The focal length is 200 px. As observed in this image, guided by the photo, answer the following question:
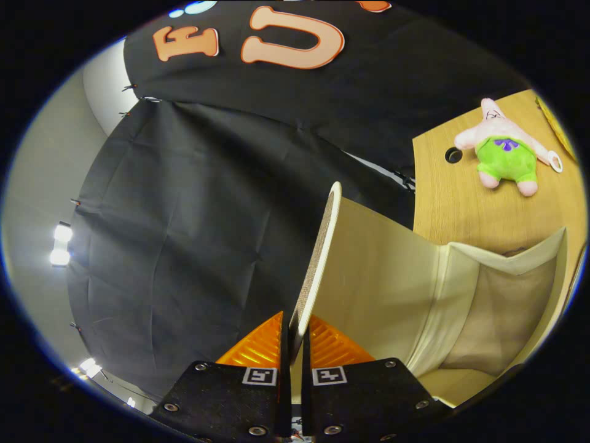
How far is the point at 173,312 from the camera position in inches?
24.63

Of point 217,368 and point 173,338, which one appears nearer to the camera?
point 217,368

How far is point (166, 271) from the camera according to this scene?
66.1 centimetres

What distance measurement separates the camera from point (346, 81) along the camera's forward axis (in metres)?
0.528

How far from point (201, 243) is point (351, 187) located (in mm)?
704

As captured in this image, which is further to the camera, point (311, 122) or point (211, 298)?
point (311, 122)

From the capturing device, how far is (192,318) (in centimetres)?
64.1

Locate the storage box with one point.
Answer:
(511,307)

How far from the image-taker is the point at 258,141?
2.717 ft

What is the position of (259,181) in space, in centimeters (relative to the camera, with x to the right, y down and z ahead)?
(-14.9, -19.2, 81.4)

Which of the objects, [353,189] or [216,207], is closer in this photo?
[216,207]

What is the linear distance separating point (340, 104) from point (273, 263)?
77.2cm

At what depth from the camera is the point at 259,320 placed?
702mm

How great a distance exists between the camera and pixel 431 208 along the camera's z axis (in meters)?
0.472

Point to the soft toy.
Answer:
(505, 151)

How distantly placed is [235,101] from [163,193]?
0.588m

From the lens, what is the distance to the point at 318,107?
0.714 meters

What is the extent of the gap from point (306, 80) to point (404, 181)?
754 mm

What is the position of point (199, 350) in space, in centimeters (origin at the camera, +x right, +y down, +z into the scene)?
(-40.5, 61.4, 60.9)
